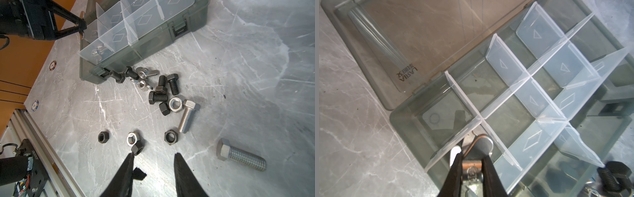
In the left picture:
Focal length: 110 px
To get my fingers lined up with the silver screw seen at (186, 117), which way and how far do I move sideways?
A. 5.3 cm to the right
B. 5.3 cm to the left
A
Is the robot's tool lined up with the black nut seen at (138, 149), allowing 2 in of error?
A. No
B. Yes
A
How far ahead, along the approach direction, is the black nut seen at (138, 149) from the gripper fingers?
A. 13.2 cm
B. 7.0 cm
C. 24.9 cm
B
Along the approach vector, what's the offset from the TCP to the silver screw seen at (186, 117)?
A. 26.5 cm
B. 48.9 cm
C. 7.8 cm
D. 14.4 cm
C
